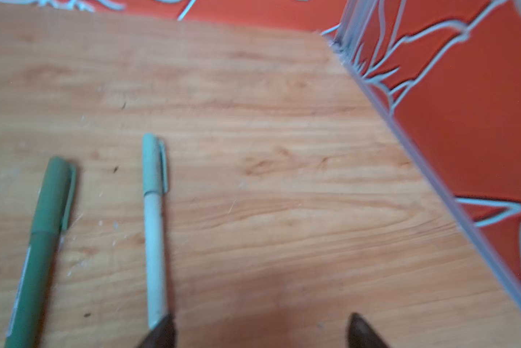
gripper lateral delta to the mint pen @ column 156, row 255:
left by 6.7 centimetres
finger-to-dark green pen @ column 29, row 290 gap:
12.8 centimetres
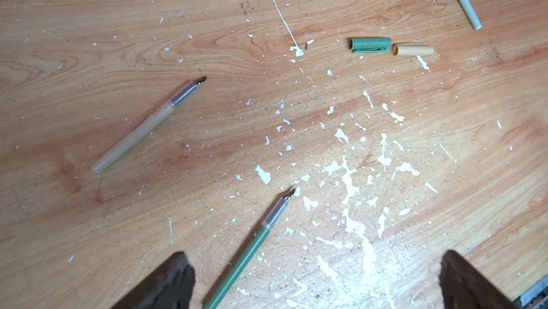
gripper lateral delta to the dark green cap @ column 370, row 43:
right by 7.6 centimetres
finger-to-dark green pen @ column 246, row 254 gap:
16.4 centimetres
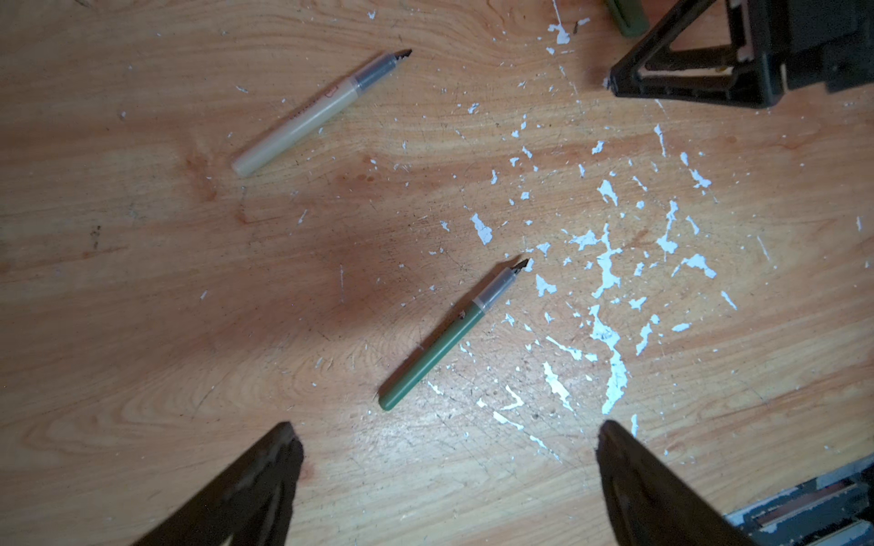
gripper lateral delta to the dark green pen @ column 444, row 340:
right by 0.2 centimetres
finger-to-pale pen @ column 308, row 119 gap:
16.7 centimetres
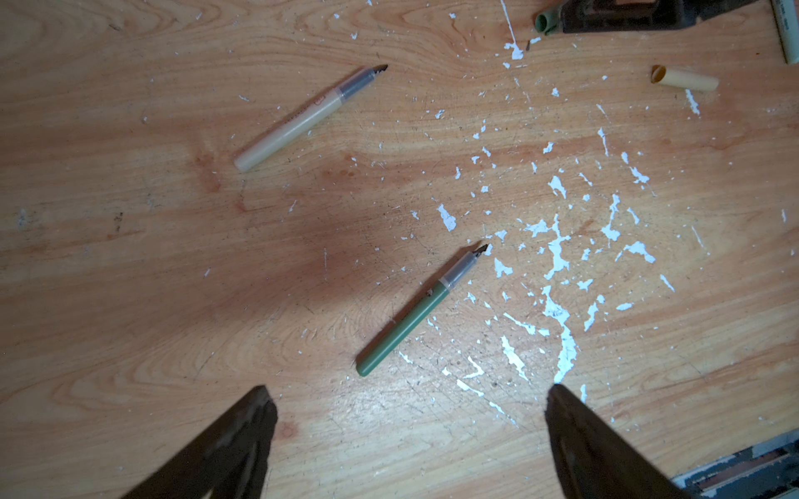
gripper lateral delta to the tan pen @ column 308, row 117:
left by 6.4 centimetres
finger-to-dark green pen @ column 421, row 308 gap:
10.1 centimetres
